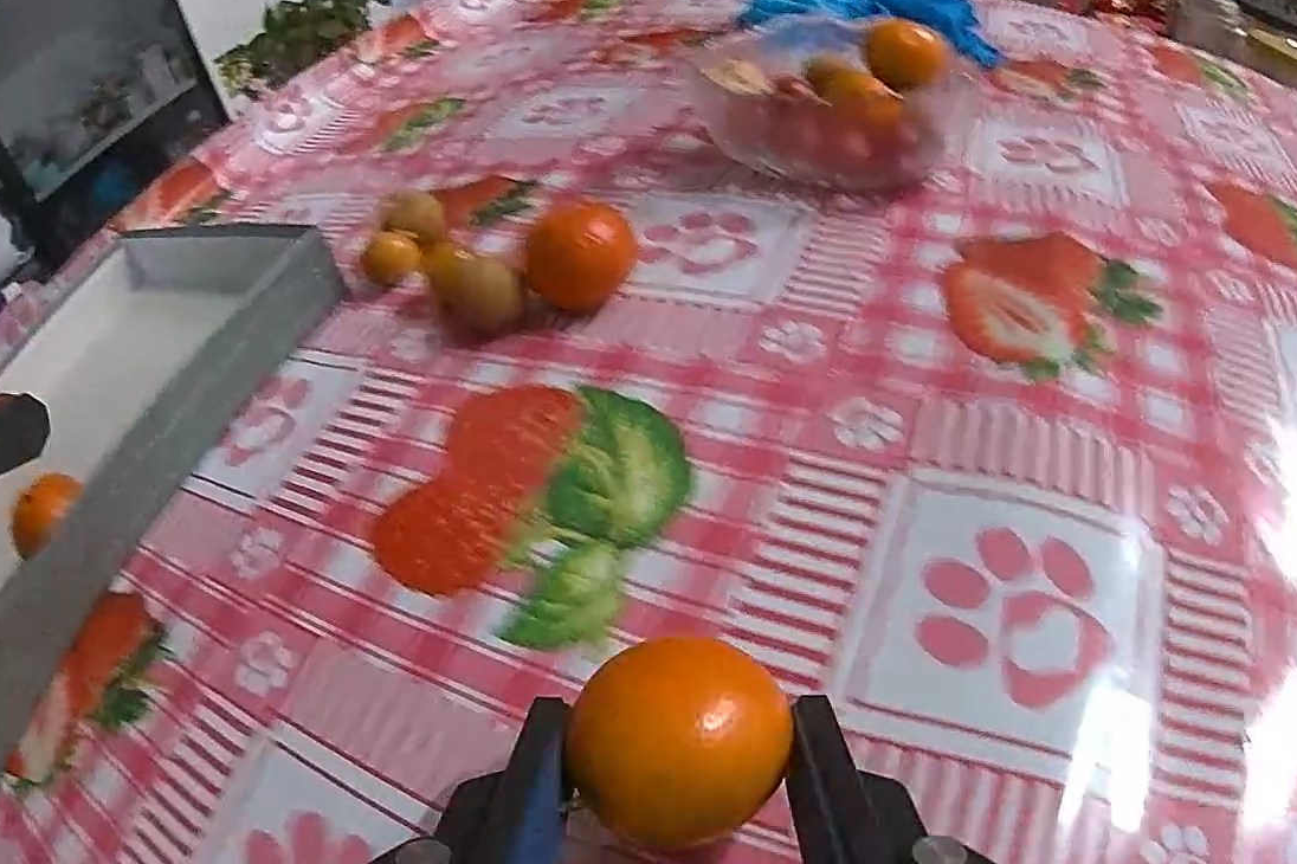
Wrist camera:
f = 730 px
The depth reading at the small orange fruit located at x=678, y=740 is 102 mm.
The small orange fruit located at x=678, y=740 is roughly 33 mm across.
